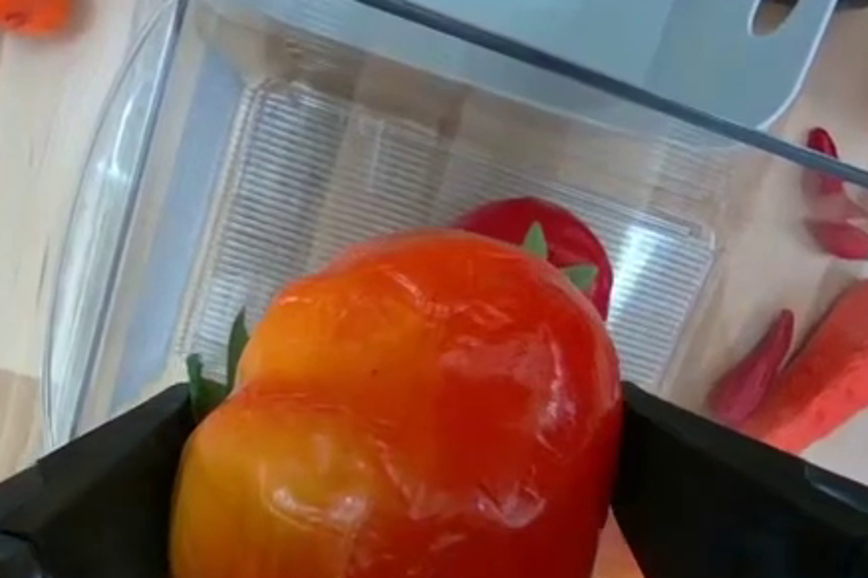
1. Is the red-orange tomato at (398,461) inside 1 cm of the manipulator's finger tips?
no
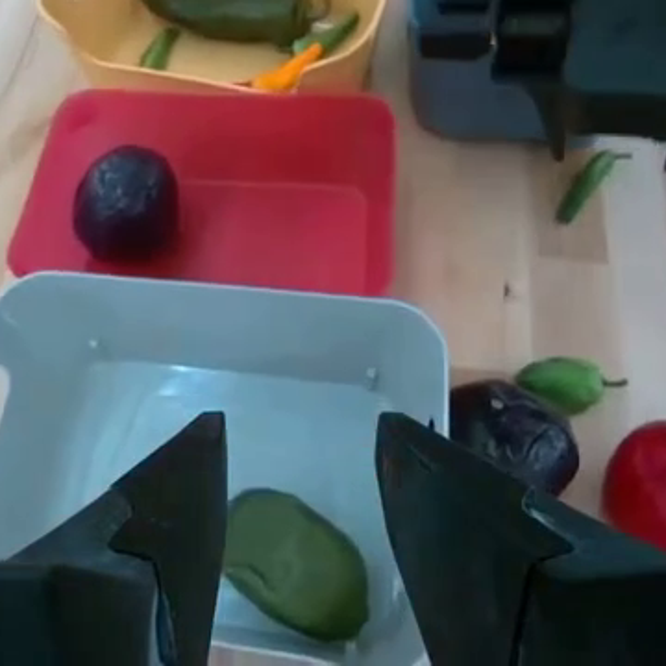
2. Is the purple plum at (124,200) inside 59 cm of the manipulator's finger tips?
yes
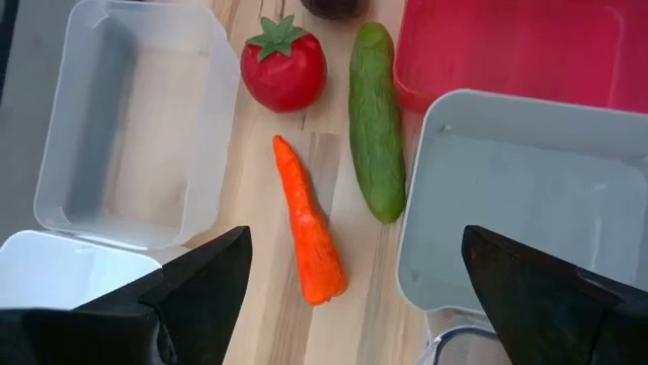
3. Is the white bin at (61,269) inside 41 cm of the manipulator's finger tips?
yes
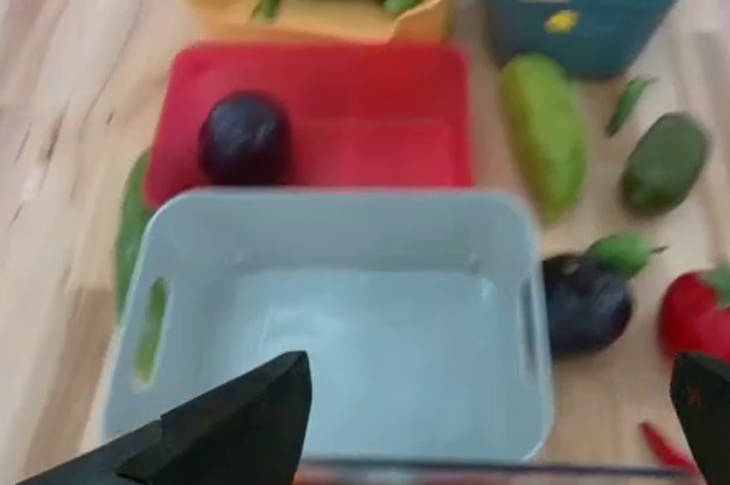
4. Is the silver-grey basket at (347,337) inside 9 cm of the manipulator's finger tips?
no
